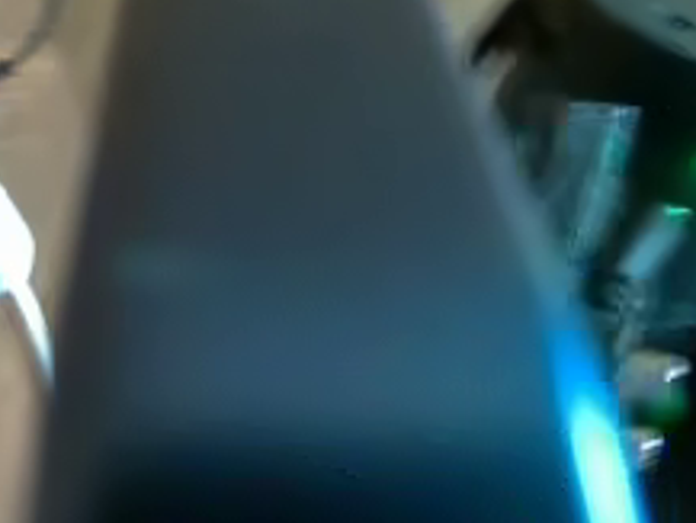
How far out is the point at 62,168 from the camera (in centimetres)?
82.3

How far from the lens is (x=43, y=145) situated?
2.616 feet

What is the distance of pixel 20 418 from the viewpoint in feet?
2.035

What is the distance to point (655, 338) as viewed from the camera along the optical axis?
0.233m

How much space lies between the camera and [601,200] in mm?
191

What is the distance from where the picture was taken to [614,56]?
182mm

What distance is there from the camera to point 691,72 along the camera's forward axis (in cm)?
17.8

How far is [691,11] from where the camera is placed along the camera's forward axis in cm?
18.7
